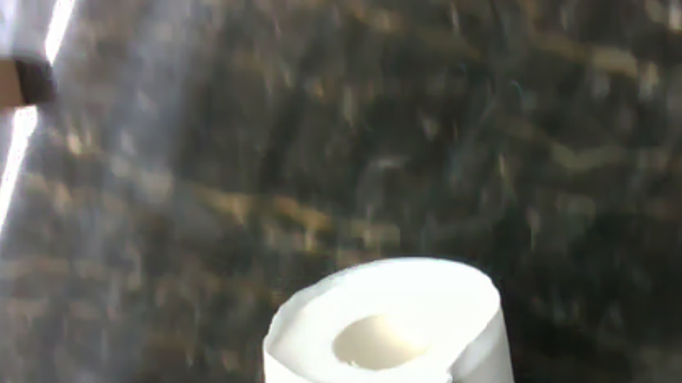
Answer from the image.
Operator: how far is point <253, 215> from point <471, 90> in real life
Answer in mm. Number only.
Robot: 125
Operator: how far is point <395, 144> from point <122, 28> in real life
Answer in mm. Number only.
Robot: 144
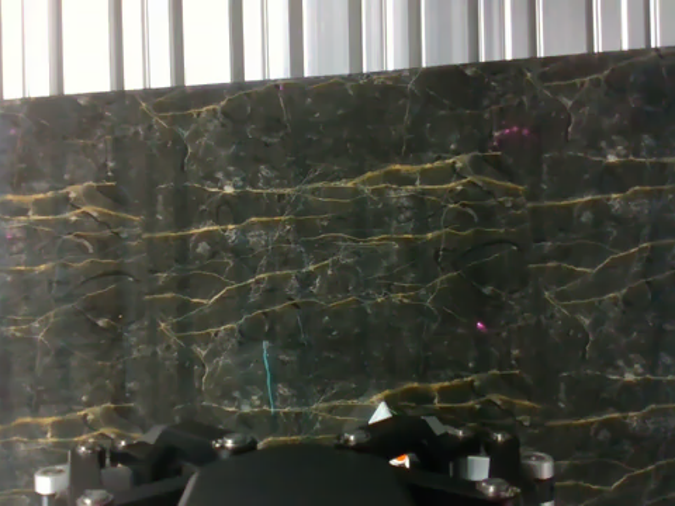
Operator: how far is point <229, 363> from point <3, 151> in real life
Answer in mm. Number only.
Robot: 206
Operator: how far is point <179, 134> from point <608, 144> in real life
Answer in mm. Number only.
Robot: 290
